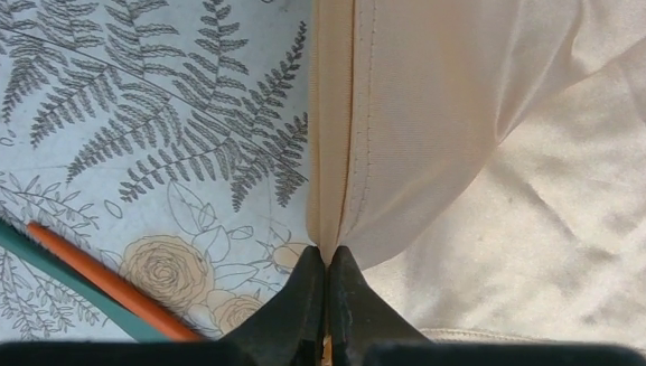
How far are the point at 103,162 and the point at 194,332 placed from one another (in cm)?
8.5

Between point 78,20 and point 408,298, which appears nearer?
point 78,20

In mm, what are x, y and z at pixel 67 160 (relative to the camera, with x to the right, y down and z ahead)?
(-100, -9, 191)

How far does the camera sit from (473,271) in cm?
21.0

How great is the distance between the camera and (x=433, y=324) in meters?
0.22

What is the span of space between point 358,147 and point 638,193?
12.0 centimetres

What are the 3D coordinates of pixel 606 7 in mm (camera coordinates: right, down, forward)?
(101, -63, 172)

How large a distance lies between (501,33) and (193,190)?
0.431ft

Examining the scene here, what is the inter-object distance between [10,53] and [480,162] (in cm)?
17.9

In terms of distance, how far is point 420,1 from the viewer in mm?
170

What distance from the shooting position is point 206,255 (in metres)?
0.21

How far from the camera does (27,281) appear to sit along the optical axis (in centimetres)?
21.0

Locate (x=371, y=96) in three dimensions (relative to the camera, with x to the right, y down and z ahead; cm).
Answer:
(1.8, -3.2, 18.0)

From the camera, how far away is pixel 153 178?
0.19 metres

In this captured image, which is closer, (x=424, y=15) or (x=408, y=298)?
(x=424, y=15)

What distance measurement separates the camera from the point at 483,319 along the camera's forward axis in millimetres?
219

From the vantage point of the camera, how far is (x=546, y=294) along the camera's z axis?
0.703 ft

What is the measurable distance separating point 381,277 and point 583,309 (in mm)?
96

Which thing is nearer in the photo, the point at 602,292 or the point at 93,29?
the point at 93,29

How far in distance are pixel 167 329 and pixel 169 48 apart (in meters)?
0.12

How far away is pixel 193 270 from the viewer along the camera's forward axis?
8.26 inches
